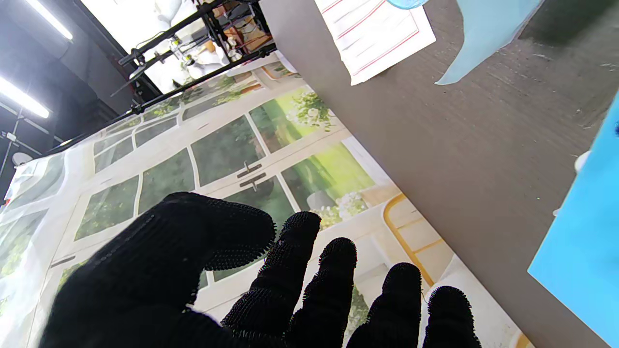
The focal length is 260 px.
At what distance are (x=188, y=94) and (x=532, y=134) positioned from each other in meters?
1.117

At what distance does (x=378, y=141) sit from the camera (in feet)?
1.741

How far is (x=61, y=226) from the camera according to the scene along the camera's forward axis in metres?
0.755

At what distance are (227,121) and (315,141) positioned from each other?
13.42 inches

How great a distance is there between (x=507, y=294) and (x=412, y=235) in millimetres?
162

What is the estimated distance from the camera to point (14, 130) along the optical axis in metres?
2.365

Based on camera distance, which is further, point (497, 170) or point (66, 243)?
point (66, 243)

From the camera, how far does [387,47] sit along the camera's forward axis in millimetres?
319

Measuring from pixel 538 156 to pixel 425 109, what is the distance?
14.0 cm

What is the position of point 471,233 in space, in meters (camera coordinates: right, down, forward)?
(0.239, 0.069, 0.371)

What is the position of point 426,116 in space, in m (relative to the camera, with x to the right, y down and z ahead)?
(0.154, -0.085, 0.327)

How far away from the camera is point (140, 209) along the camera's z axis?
71.9cm

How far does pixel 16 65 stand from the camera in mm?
2596

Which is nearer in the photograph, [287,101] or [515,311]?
[515,311]

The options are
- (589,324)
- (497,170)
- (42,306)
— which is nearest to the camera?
(589,324)

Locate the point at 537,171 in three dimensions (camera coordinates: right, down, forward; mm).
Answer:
(193, -11, 215)

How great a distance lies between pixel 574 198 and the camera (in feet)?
0.440

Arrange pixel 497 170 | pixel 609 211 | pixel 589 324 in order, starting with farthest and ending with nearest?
pixel 497 170 → pixel 589 324 → pixel 609 211

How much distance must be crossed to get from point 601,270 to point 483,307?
332 mm

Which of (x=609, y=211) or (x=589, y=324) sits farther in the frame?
(x=589, y=324)

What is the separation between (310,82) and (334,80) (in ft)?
0.855

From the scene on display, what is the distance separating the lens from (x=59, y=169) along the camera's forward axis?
95.7cm

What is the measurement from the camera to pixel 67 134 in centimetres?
296.7
